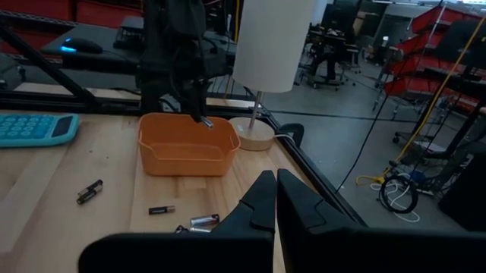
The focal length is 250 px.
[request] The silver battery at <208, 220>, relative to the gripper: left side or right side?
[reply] Left
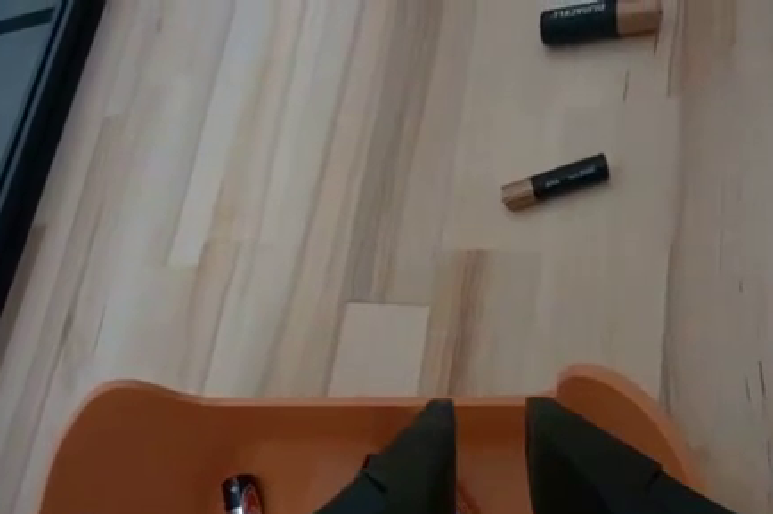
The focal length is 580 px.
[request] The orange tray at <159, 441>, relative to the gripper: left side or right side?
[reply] Left
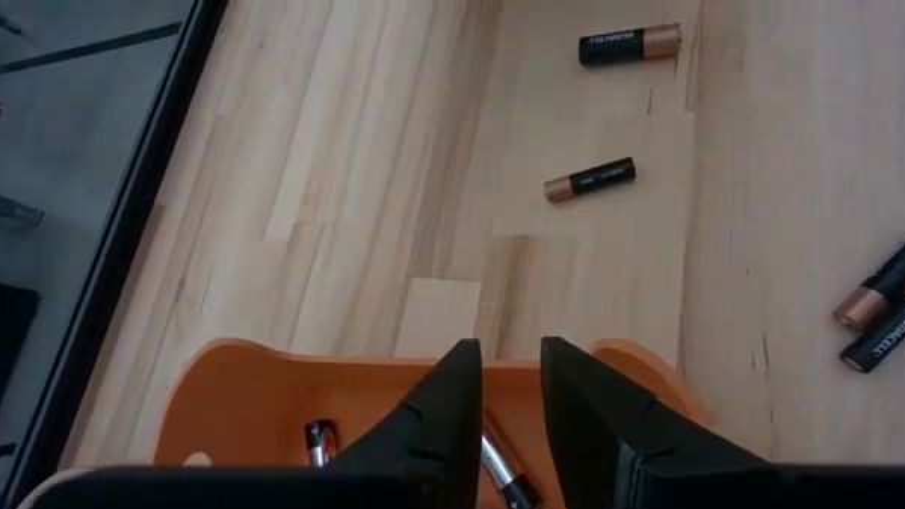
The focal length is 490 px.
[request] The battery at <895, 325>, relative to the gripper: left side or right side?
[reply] Right
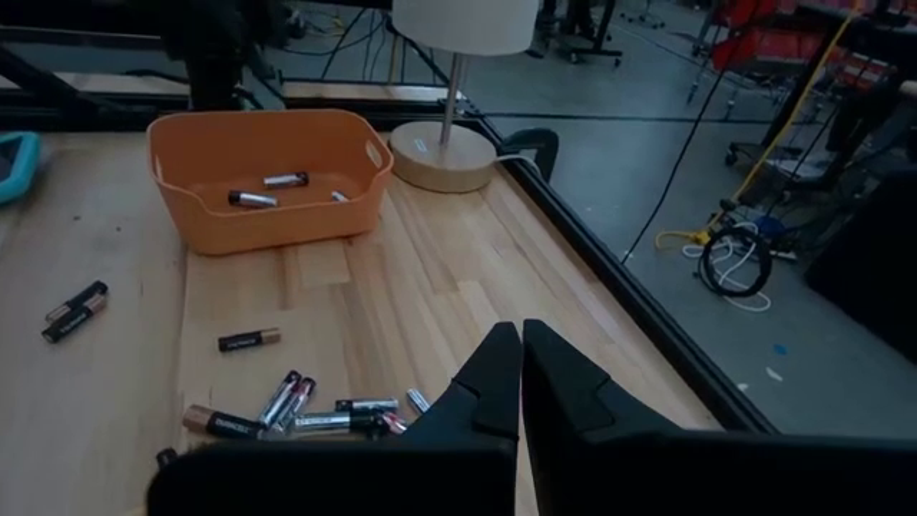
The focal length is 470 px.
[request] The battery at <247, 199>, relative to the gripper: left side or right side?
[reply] Left
